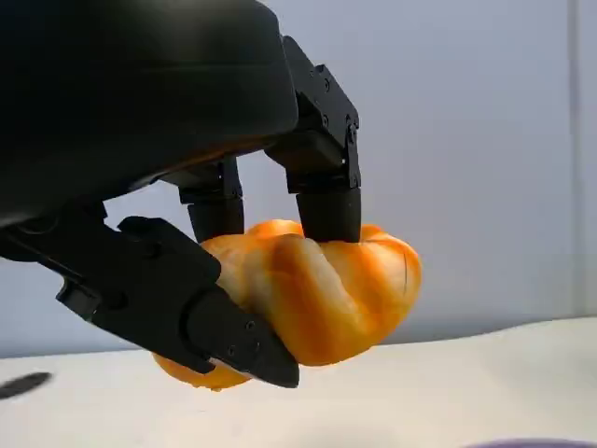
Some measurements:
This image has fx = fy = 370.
range to pixel 502,139: 15.1 inches
front-most of pixel 163,333, pixel 381,117: pixel 163,333
pixel 403,160 distance from lens: 15.6 inches
spatial distance pixel 437,161 to pixel 502,139: 2.7 inches
